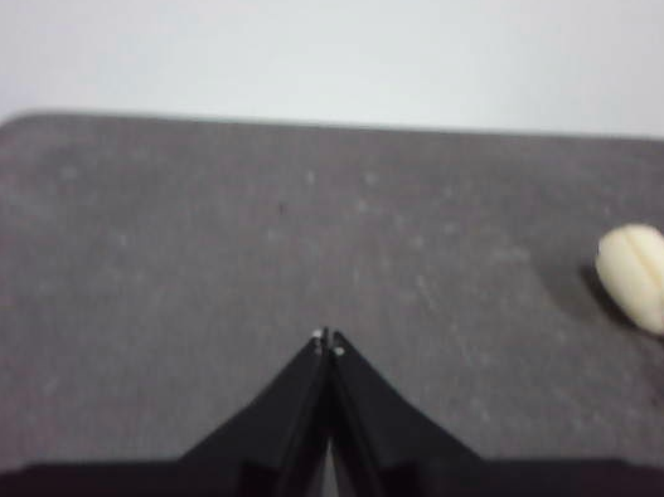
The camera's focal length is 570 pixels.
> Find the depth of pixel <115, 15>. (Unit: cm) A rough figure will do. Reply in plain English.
Relative to the camera, pixel <115, 15> sits at a depth of 66 cm.
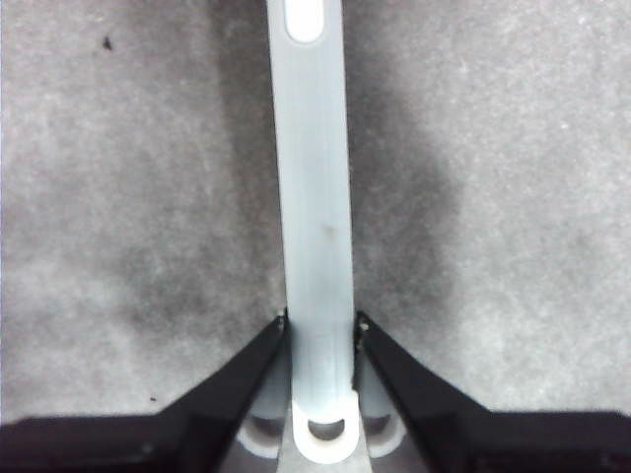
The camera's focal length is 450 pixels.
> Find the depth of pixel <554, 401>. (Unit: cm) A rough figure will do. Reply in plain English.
Relative to the camera, pixel <554, 401> sits at a depth of 14 cm.
